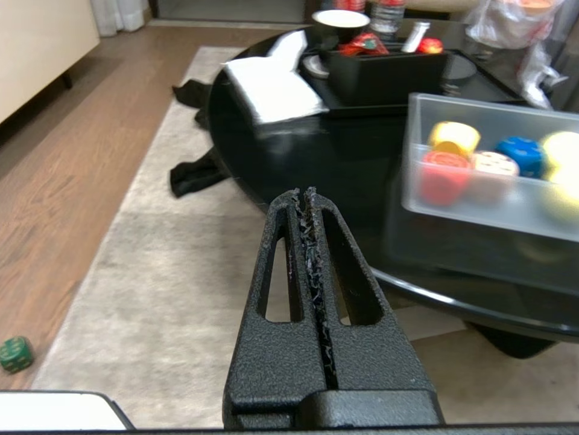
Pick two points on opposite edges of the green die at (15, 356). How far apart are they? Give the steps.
True span ≈ 6.5 cm
Endpoints: (8, 338), (21, 370)
Span in pixels = √((21 − 8)² + (370 − 338)²) = 35 px
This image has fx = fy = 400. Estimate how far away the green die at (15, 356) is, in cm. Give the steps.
Depth = focal length × true span ÷ span in pixels = 400 × 6.5 ÷ 35 = 74.3 cm
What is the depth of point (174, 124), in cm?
143.4
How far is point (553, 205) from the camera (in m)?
0.41
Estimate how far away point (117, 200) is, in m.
1.12
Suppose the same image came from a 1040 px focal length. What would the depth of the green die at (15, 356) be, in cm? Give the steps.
Depth = focal length × true span ÷ span in pixels = 1040 × 6.5 ÷ 35 = 193.1 cm
